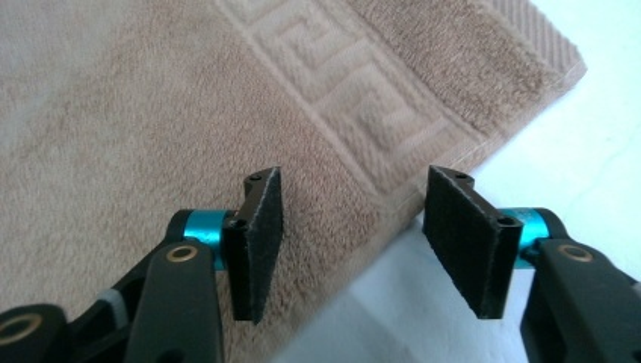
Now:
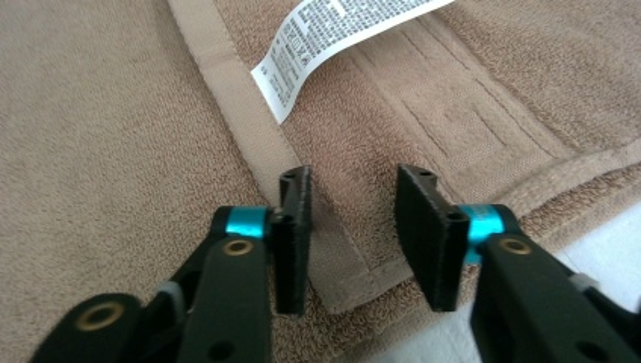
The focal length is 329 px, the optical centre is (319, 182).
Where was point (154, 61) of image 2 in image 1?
out of view
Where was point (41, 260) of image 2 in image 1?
out of view
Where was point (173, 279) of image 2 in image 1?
on the gripper
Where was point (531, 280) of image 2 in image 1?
on the gripper
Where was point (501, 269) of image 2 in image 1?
on the gripper
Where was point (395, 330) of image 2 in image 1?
out of view
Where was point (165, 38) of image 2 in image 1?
out of view
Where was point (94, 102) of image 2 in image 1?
out of view
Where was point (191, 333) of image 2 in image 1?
on the gripper
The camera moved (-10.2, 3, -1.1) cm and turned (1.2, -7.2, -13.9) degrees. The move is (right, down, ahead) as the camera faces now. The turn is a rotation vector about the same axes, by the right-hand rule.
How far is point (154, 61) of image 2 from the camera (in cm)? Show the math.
Same point in image 1: out of view, so can't triangulate
Depth: about 18.6 cm
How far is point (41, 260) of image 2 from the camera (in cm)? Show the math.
Same point in image 1: out of view, so can't triangulate
Depth: about 12.8 cm
